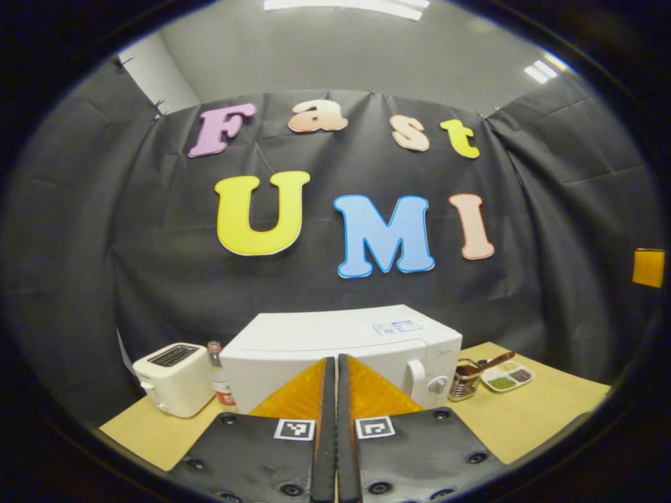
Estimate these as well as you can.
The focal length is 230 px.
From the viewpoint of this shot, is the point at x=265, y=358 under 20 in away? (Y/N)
Y
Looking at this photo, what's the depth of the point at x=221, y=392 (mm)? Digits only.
378
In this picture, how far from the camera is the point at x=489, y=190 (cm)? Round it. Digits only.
88
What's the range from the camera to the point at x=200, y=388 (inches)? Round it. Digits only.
15
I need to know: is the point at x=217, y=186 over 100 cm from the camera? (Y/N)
N
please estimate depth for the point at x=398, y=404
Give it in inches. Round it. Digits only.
3
